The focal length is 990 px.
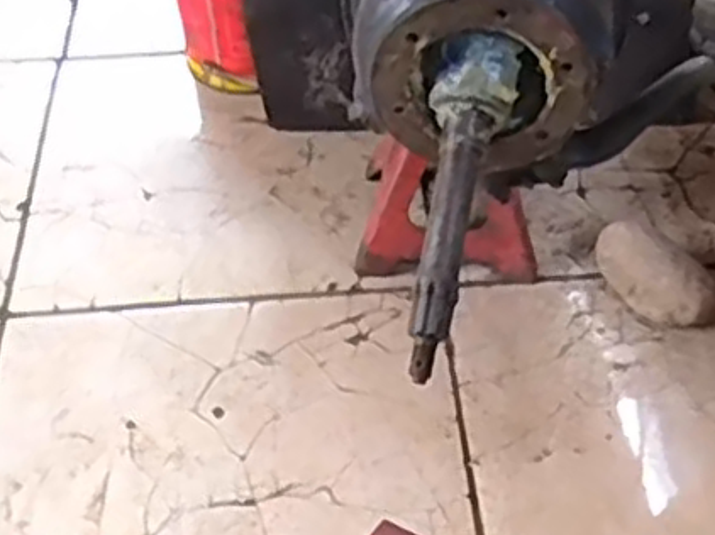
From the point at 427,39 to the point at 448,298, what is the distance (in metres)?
0.160

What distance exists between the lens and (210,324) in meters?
0.917

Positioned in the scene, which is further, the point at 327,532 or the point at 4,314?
the point at 4,314

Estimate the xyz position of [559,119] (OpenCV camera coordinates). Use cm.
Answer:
(13.4, -9.8, 65.2)

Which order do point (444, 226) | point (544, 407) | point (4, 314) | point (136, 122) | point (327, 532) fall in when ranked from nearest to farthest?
point (444, 226) → point (327, 532) → point (544, 407) → point (4, 314) → point (136, 122)

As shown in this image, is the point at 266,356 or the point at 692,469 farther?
the point at 266,356

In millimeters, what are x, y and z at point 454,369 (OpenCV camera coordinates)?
(87, 91, 870)

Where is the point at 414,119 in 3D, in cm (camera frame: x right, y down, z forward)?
(3.9, -9.8, 66.7)

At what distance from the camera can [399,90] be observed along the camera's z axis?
0.651 m

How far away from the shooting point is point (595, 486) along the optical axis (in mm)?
779

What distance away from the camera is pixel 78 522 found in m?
0.780

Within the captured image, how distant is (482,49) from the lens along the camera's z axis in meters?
0.629

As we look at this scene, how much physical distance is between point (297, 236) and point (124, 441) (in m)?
0.272

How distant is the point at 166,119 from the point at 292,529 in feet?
1.759

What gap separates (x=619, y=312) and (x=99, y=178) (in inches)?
21.50

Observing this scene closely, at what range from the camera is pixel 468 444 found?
815mm

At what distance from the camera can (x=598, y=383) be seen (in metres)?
0.855

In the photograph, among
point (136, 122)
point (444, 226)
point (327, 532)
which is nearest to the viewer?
point (444, 226)

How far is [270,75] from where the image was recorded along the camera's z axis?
1065mm

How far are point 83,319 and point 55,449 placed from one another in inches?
5.74

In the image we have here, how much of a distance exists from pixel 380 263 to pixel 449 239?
12.81 inches

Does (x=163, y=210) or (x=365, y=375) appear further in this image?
(x=163, y=210)

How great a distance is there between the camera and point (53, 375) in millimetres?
883
